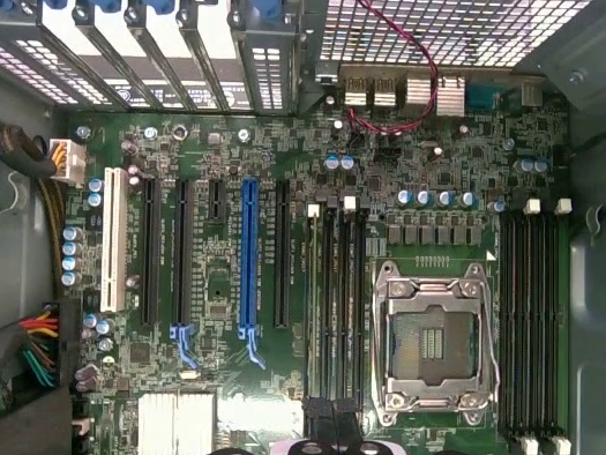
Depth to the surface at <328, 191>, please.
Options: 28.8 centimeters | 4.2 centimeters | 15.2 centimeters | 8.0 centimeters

28.8 centimeters

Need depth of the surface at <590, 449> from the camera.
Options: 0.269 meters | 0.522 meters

0.269 meters

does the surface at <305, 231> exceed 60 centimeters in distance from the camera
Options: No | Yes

No

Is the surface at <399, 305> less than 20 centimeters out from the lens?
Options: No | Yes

No

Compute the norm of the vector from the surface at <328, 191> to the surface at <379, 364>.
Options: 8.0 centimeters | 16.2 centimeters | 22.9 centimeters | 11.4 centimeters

11.4 centimeters

